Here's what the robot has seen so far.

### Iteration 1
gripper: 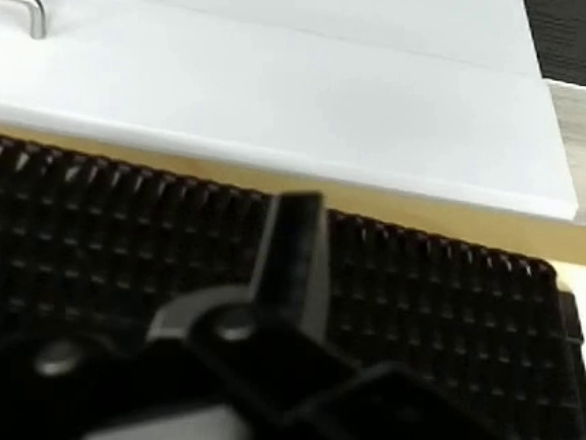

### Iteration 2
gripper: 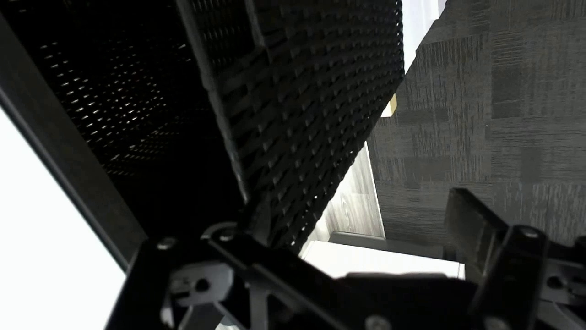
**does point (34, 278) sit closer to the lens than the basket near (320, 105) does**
Yep

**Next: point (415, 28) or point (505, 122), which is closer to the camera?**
Point (415, 28)

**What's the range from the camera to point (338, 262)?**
181.6 cm

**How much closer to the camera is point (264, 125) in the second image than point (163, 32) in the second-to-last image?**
44.4 cm

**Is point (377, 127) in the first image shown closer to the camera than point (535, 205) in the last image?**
Yep

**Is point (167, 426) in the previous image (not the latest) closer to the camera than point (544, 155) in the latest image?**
Yep

